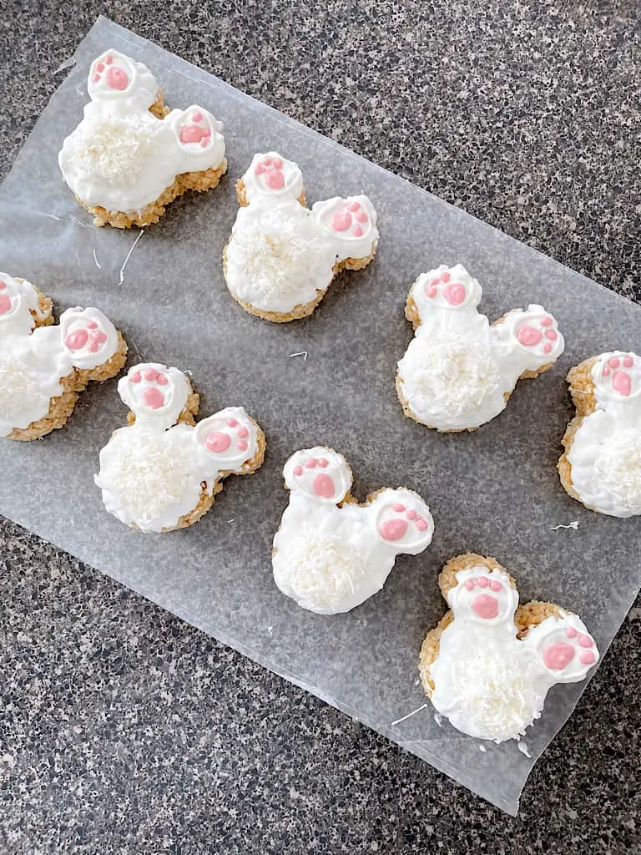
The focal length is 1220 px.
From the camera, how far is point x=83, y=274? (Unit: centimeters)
56.5 centimeters.
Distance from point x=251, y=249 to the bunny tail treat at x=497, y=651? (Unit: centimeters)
20.4 centimeters.
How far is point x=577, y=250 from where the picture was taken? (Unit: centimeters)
57.8 centimeters.
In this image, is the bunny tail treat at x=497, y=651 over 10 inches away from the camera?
Yes.
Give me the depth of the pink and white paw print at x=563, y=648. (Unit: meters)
0.526 meters.
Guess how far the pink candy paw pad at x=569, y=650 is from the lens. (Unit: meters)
0.526 meters.
